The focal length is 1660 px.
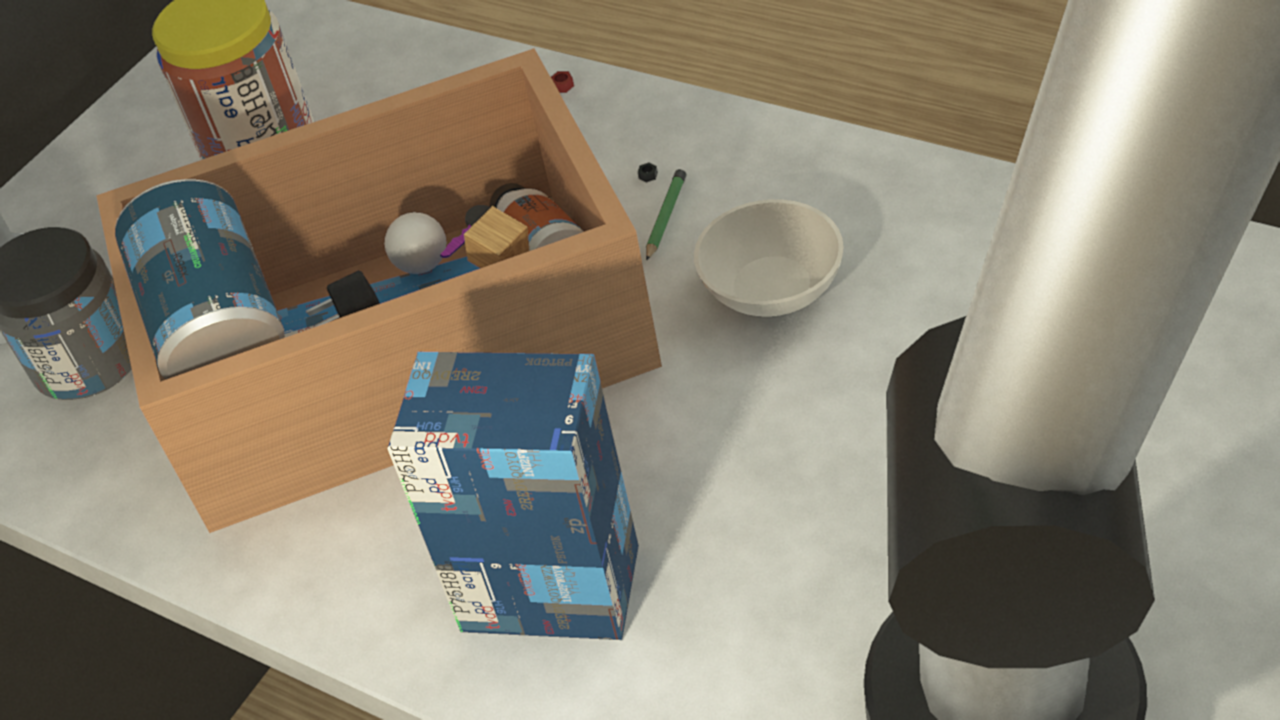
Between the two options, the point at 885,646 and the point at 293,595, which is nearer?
the point at 885,646

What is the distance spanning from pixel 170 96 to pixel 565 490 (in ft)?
2.190

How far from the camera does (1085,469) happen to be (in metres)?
0.647

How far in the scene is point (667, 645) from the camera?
3.021 feet

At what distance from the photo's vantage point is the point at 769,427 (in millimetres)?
1015

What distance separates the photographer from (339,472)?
3.360 ft

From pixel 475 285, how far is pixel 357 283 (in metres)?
0.107

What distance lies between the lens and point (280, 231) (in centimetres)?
111.9

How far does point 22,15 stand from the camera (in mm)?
1369

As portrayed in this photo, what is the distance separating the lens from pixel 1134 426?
2.086 ft

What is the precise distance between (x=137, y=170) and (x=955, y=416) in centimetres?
80.9

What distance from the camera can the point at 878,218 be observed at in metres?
1.125

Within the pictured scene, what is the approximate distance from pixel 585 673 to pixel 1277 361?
0.454 m

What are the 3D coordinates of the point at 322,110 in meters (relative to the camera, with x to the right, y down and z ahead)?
(-0.247, -0.194, 1.291)

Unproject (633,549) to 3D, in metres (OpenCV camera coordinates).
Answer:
(-0.004, 0.109, 0.953)

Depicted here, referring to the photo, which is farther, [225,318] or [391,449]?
[225,318]

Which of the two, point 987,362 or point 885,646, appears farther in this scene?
point 885,646
